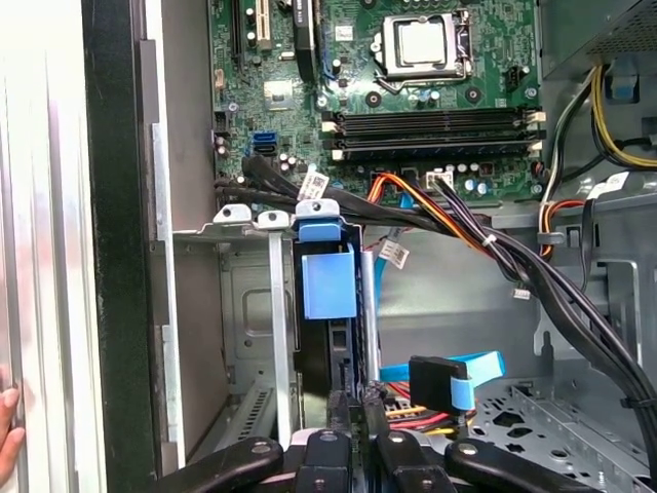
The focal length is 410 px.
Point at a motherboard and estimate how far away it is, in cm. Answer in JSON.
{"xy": [350, 91], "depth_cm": 30.4}
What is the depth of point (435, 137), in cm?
30.1
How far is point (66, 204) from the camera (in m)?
0.324
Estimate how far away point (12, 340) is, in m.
0.325
